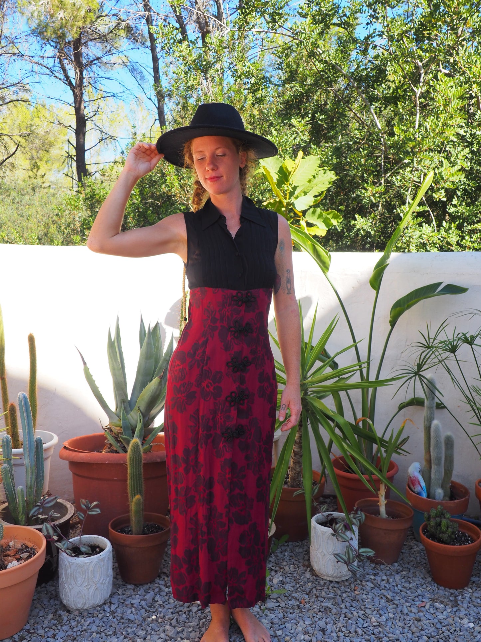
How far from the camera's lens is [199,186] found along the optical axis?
207 cm

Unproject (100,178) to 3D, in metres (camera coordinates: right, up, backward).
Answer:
(-3.67, 3.73, -13.80)

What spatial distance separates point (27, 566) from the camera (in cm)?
197

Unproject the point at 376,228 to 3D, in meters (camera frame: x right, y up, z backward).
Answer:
(1.86, 1.26, -7.18)

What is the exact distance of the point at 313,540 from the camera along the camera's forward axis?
2.47m

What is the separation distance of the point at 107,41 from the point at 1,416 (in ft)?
44.4

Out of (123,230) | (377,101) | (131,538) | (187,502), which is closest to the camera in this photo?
(187,502)

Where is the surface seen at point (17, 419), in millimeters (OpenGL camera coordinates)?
(-1088, -481, -2574)

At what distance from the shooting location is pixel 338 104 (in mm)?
7949

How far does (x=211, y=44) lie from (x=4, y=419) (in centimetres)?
712

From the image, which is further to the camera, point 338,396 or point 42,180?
point 42,180

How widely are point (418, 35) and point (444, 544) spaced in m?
6.25

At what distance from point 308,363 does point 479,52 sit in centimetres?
553

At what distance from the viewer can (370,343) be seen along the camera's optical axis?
3.02 metres

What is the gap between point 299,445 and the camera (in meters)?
2.66

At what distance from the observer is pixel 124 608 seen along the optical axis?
221 centimetres

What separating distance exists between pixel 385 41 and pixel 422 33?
114cm

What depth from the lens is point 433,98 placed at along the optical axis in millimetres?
6477

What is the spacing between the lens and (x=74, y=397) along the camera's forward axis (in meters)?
3.06

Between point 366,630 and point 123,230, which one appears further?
point 123,230

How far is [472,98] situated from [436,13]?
1.12 m

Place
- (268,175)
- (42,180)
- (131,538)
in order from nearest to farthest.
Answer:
(131,538) < (268,175) < (42,180)

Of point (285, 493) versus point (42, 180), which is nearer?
point (285, 493)
